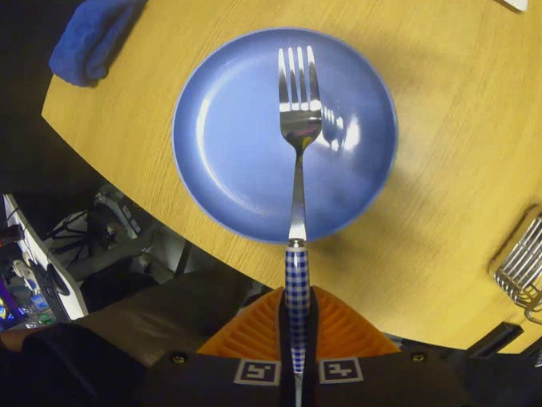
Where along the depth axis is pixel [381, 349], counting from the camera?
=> It's 7.6 centimeters away.
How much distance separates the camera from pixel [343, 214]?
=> It's about 20.7 centimeters away.
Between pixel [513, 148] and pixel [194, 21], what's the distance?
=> approx 37.5 centimeters
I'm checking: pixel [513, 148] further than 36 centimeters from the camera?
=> No
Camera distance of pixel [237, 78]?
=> The depth is 21.6 centimeters.
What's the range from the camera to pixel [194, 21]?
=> The camera is 22.6 centimeters from pixel [194, 21].
